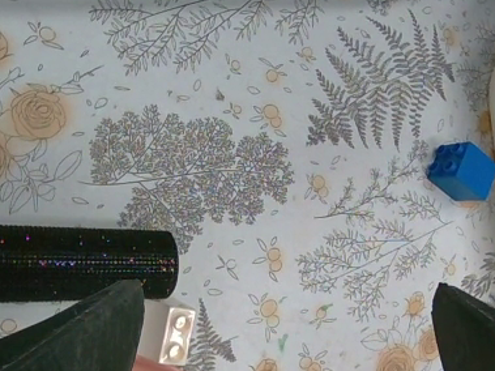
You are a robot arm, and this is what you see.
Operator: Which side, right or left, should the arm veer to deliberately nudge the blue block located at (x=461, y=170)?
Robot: Right
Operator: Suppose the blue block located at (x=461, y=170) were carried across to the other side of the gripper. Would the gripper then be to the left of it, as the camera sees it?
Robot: No
